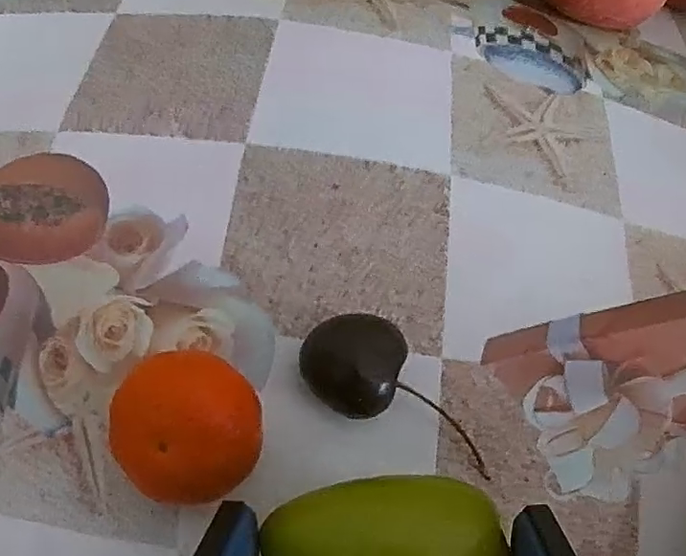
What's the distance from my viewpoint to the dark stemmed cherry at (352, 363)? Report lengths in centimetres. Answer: Roughly 14.3 cm.
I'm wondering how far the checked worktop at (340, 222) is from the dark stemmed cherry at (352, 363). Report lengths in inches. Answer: Estimated: 2.0 in.
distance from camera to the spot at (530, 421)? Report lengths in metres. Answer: Approximately 0.159 m.
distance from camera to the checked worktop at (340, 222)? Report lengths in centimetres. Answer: Somewhere near 17.8 cm.
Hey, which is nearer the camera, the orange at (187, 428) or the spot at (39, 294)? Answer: The orange at (187, 428), by the look of it.
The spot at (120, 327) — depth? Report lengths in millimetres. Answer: 157 mm from the camera.
